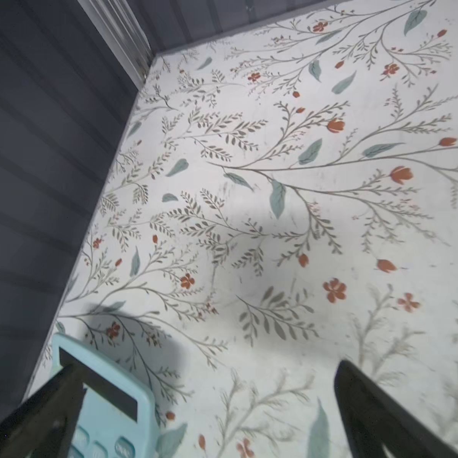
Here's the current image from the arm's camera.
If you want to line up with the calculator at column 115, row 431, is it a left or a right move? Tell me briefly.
Going by the photo, left.
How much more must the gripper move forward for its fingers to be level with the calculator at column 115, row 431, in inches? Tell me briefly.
1.8 inches from the fingertips.
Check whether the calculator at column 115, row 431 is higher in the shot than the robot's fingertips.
No.
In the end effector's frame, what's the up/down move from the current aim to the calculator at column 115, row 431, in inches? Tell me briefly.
Target offset 5.0 inches down.
